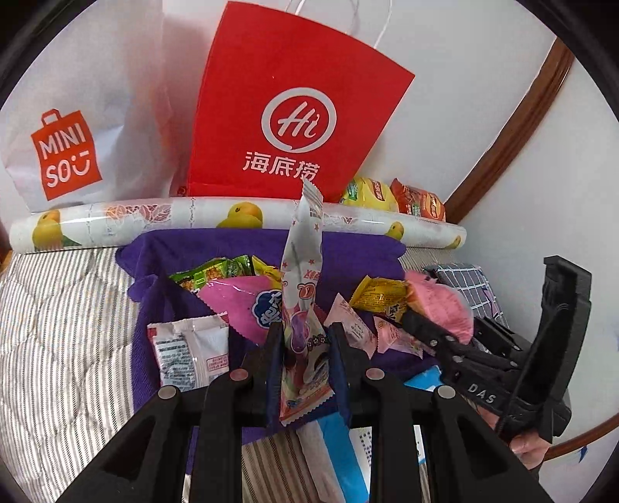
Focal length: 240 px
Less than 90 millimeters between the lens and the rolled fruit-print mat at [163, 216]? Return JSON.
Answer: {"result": false}
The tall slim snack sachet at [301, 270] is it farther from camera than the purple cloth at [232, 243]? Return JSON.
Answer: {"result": false}
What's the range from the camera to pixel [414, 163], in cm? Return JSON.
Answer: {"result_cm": 47.3}
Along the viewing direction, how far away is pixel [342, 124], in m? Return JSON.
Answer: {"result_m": 0.241}
